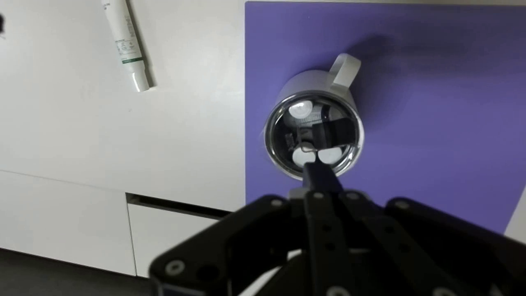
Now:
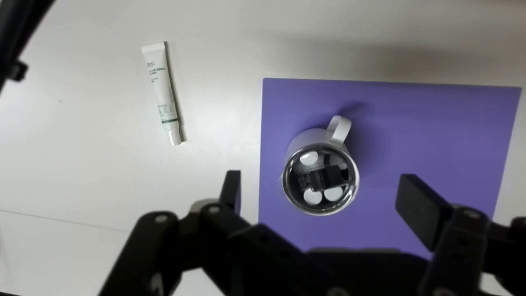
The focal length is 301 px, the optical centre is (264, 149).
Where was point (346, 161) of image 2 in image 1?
[349, 115]
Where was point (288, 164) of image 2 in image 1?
[272, 116]
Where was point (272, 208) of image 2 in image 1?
[261, 168]
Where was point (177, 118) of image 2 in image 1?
[142, 57]
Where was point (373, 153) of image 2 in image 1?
[387, 104]
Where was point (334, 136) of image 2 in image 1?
[336, 81]
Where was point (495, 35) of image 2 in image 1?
out of view
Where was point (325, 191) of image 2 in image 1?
[320, 152]
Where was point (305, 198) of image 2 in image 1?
[293, 159]
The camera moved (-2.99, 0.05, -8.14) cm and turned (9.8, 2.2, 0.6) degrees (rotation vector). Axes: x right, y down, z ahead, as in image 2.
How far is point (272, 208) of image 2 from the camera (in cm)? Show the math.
In image 1: (261, 168)
Lens distortion: small
With the camera's turn undone = (261, 168) rotated by (-9.8, -2.2, -0.6) degrees = (250, 221)
Shift in x = 250 − 272 = -22 px
Pixels from centre = 250 − 264 = -14 px
Depth = (focal length × move right − pixels from centre × move ahead) ÷ shift = (301 × (-2.99) − (-14) × (-8.14)) ÷ (-22) = (-899.99 − 113.96) ÷ (-22) = -1013.95 ÷ (-22) = 46.1 cm
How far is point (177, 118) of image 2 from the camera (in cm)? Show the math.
In image 1: (142, 57)
Lens distortion: small
With the camera's turn undone = (142, 57) rotated by (-9.8, -2.2, -0.6) degrees = (132, 111)
Shift in x = 132 − 177 = -45 px
Pixels from centre = 132 − 264 = -132 px
Depth = (focal length × move right − pixels from centre × move ahead) ÷ shift = (301 × (-2.99) − (-132) × (-8.14)) ÷ (-45) = (-899.99 − 1074.48) ÷ (-45) = -1974.47 ÷ (-45) = 43.9 cm
